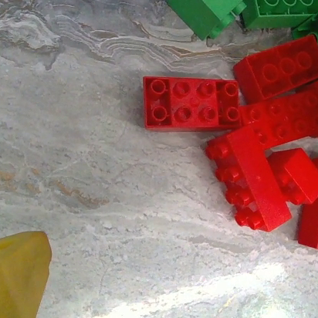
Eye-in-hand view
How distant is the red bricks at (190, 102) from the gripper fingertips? 11.1 cm
